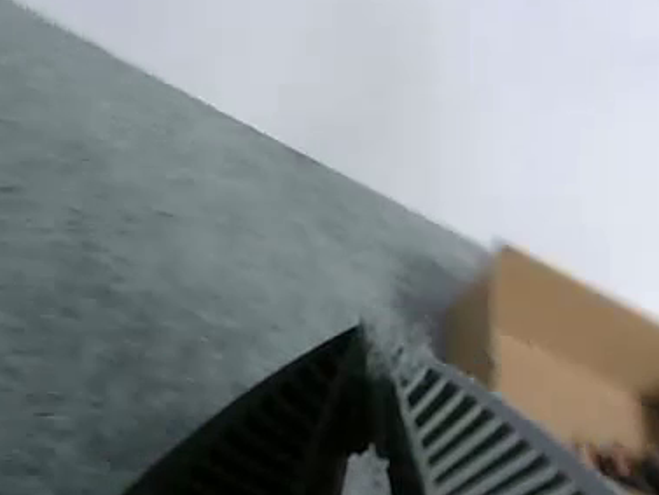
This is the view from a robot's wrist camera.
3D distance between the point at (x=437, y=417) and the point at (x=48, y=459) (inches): 8.0
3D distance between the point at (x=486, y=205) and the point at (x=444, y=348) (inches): 5.0
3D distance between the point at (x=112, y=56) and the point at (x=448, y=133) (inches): 8.1
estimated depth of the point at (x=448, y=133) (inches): 18.9
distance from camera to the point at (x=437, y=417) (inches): 4.3
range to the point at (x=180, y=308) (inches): 13.9
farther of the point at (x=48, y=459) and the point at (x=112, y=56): point at (x=112, y=56)
